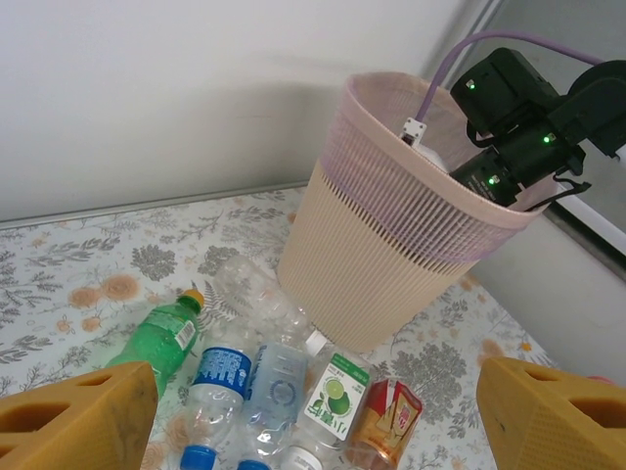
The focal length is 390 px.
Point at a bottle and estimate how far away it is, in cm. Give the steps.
Location: (161, 342)
Endpoints: (141, 322), (189, 351)
Apparent size = √((189 - 141)² + (351 - 322)²) = 56 px
True size ≈ 5.8 cm
Depth = focal length × true size / apparent size = 390 × 5.8 / 56 = 40.4 cm
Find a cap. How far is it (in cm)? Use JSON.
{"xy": [201, 452], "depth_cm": 35.1}
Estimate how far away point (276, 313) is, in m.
0.533
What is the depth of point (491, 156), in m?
0.378
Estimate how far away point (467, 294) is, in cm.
73.6
